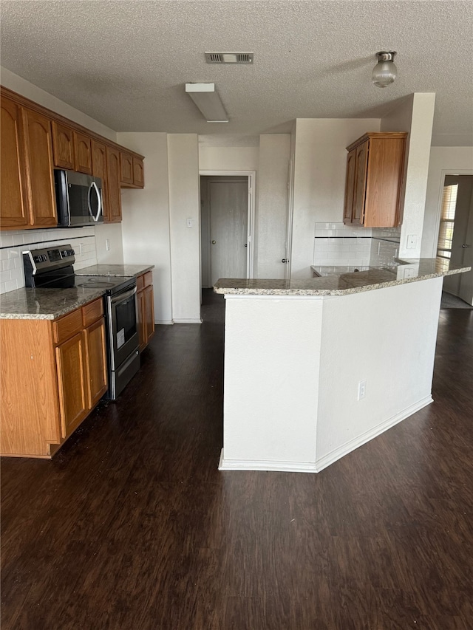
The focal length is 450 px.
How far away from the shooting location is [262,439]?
2.58 meters

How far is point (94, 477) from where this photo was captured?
2.53m

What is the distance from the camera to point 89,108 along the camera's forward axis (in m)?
4.19

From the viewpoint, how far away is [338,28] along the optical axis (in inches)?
92.8

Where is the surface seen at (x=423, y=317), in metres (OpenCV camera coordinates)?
(1.33, 0.02, 3.21)

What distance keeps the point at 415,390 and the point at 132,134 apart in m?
4.27

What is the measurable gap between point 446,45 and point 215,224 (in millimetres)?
6028

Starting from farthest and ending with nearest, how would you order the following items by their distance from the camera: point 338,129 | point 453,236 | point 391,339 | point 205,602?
point 453,236 > point 338,129 > point 391,339 > point 205,602

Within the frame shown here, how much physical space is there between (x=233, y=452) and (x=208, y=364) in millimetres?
1815

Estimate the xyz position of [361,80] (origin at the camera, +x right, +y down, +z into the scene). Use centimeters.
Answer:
(90, -170, 328)

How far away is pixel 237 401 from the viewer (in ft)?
8.34

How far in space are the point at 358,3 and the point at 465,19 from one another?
0.60 metres

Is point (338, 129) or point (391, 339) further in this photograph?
point (338, 129)

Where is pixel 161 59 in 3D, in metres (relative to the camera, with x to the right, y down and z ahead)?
(-0.47, -1.59, 2.83)

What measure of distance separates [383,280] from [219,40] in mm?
1650

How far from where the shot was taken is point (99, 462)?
8.80ft

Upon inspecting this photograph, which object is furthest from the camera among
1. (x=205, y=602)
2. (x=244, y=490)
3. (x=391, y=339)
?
(x=391, y=339)

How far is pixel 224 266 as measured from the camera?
8.55m

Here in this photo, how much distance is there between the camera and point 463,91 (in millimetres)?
3598

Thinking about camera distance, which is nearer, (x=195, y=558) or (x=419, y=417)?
(x=195, y=558)

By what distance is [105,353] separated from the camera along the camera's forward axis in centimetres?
342

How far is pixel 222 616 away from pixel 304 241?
381 centimetres

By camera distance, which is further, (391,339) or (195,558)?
(391,339)
